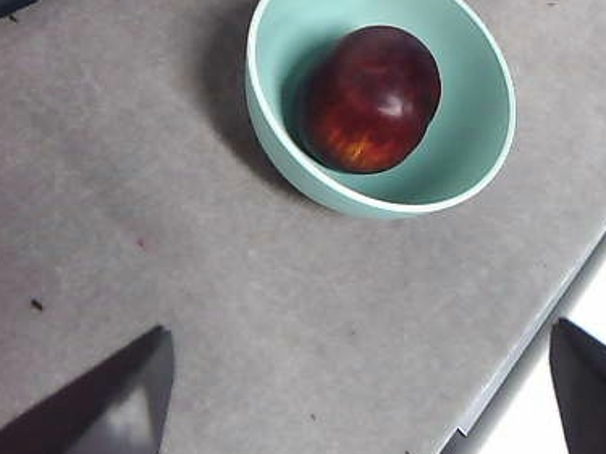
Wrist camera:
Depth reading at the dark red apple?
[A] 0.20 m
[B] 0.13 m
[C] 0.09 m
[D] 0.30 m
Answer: [D]
